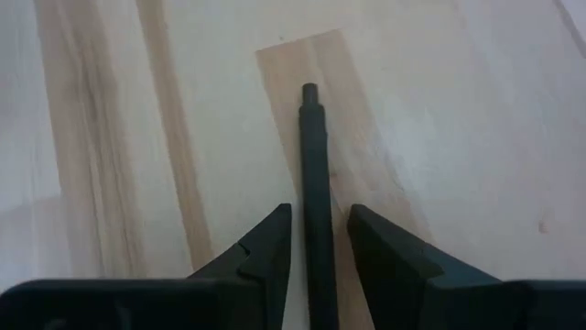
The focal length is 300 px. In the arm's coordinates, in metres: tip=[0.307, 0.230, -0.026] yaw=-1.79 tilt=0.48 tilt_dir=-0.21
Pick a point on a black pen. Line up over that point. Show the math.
Black pen: at (316, 184)
Going straight down, the gripper lands at: (322, 217)
Offset right in the picture ≈ -0.002 m
Offset up in the picture ≈ 0.011 m
Picture right, in the arm's axes = (cos(yaw), sin(yaw)) = (cos(-1.79), sin(-1.79)) = (-0.217, -0.976)
Picture up, in the arm's axes = (-sin(yaw), cos(yaw)) = (0.976, -0.217)
Move = offset right × picture right + offset up × picture up = -0.002 × (-0.217, -0.976) + 0.011 × (0.976, -0.217) = (0.011, 0.000) m
Target = tip + move = (0.307, 0.230) + (0.011, 0.000) = (0.318, 0.230) m
Distance to move = √(0.011² + 0.000²) = 0.011 m
Lined up before the move (within 0.02 m)? 0.011 < 0.02, so yes
